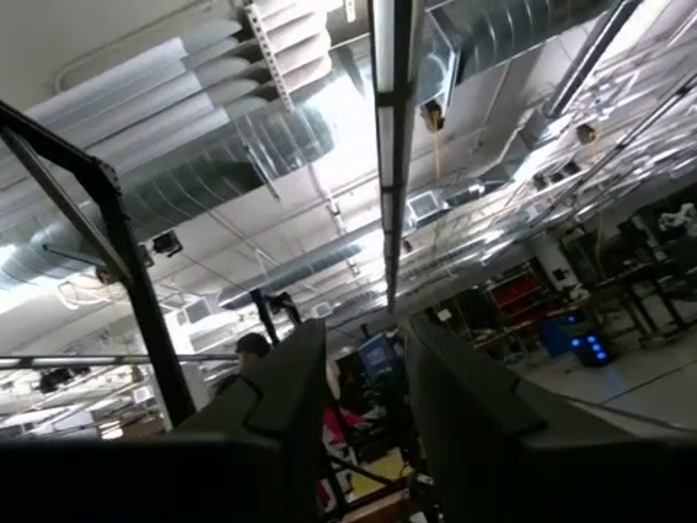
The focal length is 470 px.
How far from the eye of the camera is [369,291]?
19.189ft

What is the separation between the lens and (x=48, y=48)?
6.017ft

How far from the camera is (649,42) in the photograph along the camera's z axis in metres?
4.22

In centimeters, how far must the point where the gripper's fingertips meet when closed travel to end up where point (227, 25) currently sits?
198.1

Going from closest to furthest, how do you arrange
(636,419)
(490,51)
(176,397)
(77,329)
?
(176,397), (490,51), (636,419), (77,329)

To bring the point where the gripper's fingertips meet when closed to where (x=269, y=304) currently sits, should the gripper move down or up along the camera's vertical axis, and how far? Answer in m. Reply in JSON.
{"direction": "down", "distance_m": 0.209}

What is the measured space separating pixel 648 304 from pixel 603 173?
1.80m

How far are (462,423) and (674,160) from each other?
22.653ft

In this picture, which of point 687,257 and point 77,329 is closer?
point 77,329

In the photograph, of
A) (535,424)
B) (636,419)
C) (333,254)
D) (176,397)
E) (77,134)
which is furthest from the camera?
(333,254)

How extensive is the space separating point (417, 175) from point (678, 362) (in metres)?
3.23

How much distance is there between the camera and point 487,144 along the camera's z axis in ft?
15.90

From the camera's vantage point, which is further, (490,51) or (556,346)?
(556,346)

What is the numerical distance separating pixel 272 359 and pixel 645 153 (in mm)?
6671

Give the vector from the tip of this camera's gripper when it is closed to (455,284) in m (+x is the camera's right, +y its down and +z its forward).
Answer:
(1.348, 0.269, 5.991)

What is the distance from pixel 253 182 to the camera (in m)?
3.09

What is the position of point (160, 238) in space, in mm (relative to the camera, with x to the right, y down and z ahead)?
(-1521, -181, 3737)

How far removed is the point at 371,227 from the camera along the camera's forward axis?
535.0 cm

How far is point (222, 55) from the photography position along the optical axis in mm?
1920

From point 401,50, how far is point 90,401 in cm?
525.9

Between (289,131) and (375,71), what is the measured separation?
0.97 metres

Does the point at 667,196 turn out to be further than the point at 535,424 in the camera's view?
Yes

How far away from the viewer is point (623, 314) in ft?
20.16

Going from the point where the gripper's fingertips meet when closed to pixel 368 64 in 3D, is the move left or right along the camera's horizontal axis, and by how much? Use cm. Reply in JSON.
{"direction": "right", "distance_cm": 10.1}

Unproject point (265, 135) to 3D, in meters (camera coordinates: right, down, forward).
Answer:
(-0.507, -0.758, 2.822)

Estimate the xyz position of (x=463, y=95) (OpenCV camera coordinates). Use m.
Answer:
(0.895, -1.296, 3.708)

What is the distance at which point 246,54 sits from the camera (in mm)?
1957
